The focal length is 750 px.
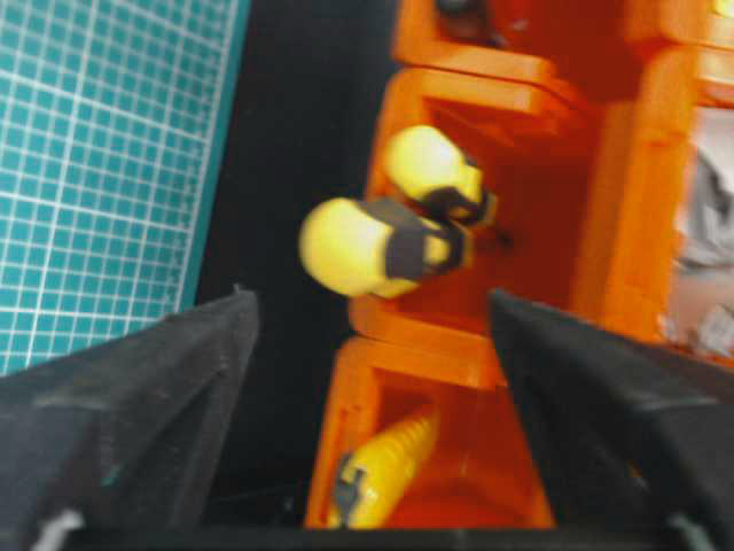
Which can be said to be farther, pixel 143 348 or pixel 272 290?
pixel 272 290

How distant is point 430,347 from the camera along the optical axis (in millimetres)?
279

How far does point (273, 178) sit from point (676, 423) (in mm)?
378

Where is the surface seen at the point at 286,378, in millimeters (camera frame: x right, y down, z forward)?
(-45, 58, 467)

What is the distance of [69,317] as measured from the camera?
1.124 feet

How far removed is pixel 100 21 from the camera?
33.6 cm

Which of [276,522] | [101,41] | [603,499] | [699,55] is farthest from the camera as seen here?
[276,522]

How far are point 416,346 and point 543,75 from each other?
0.113m

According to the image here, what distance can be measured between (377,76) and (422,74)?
214 mm

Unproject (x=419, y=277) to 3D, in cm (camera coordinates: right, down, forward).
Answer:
(2.0, -0.3, 24.1)

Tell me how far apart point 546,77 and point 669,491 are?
23.0 centimetres

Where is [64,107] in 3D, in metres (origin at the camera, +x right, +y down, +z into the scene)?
(-0.130, -0.079, 0.326)

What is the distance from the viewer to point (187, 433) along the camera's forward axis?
0.301ft

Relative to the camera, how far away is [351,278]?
0.218 m

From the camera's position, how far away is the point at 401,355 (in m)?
0.281

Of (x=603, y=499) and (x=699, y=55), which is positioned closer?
(x=603, y=499)

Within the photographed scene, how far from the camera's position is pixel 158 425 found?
0.082m

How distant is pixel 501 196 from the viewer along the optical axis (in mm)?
407

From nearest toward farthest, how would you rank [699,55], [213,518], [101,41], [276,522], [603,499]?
[603,499]
[213,518]
[699,55]
[101,41]
[276,522]

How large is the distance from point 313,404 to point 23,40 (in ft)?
0.921

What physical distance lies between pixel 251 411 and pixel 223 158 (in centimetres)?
30.3

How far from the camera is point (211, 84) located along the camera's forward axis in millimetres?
394

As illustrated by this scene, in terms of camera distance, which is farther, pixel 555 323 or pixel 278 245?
pixel 278 245
